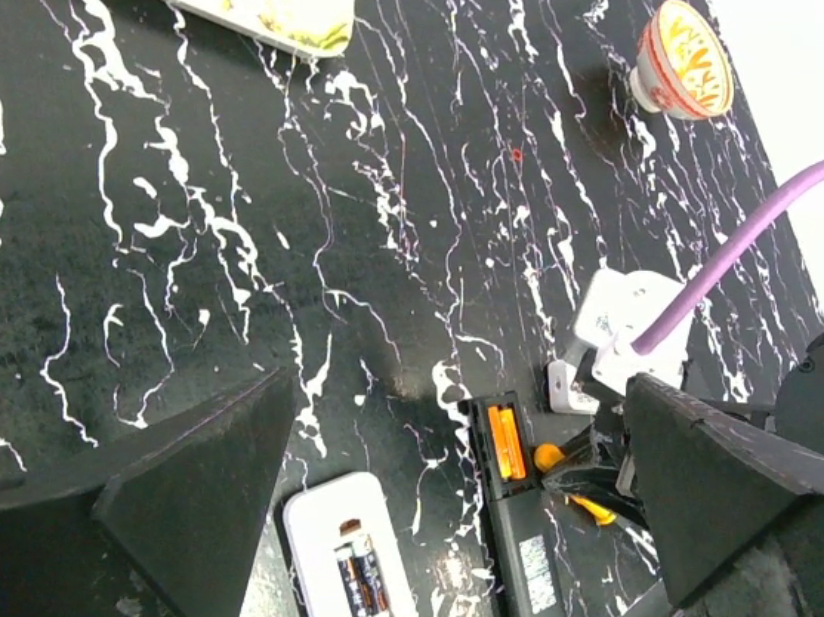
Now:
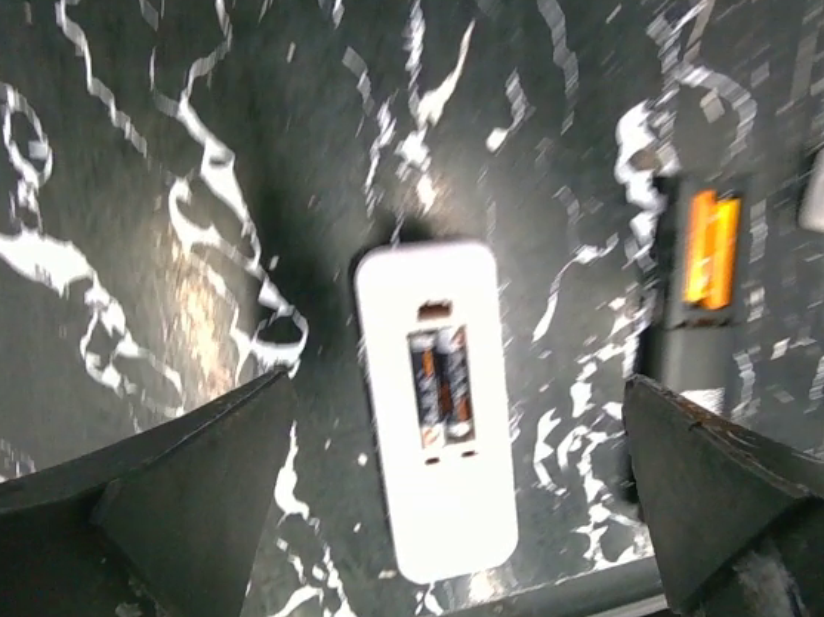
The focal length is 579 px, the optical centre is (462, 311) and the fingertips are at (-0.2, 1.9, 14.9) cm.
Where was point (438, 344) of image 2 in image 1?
[356, 551]
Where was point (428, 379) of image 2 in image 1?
[353, 582]
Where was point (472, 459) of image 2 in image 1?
out of view
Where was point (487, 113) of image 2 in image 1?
[350, 383]
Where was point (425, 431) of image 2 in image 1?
out of view
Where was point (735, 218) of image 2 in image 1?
[513, 419]
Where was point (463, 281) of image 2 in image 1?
[364, 500]
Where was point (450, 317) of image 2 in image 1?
[361, 528]
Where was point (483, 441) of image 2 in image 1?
out of view
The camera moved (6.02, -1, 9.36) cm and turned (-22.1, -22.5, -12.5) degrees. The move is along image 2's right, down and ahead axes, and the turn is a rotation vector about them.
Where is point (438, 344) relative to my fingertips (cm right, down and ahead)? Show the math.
In image 1: (356, 551)
Lens distortion: small
Corrected for the turn = (356, 551) rotated by (22.1, 22.5, 12.5) degrees = (564, 312)
Shift in x = 564 - 438 = 126 px
Pixels from centre = 564 - 462 = 102 px
Depth = (focal length · move right - pixels from centre · move ahead) / shift = (579 · 6.02 - 102 · 9.36) / 126 = (3485.58 - 954.72) / 126 = 2530.86 / 126 = 20.1 cm
Right of the camera = (x - centre x) · depth / focal length = (438 - 462) · 20.1 / 579 = -0.8 cm
Down from the camera = (y - centre y) · depth / focal length = (344 - 311) · 20.1 / 579 = 1.1 cm
From the fingertips = (right, down, depth) - fingertips = (-0.8, 1.1, 20.1) - (-0.2, 1.9, 14.9) = (-0.6, -0.8, 5.2) cm
Between the fingers? no
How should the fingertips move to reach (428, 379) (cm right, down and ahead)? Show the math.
In image 1: (353, 582)
Lens distortion: small
Corrected for the turn = (353, 582) rotated by (22.1, 22.5, 12.5) degrees = (556, 337)
Shift in x = 556 - 428 = 128 px
Pixels from centre = 556 - 462 = 94 px
Depth = (focal length · move right - pixels from centre · move ahead) / shift = (579 · 6.02 - 94 · 9.36) / 128 = (3485.58 - 879.84) / 128 = 2605.74 / 128 = 20.4 cm
Right of the camera = (x - centre x) · depth / focal length = (428 - 462) · 20.4 / 579 = -1.2 cm
Down from the camera = (y - centre y) · depth / focal length = (379 - 311) · 20.4 / 579 = 2.4 cm
From the fingertips = (right, down, depth) - fingertips = (-1.2, 2.4, 20.4) - (-0.2, 1.9, 14.9) = (-1.0, 0.5, 5.5) cm
Between the fingers? no
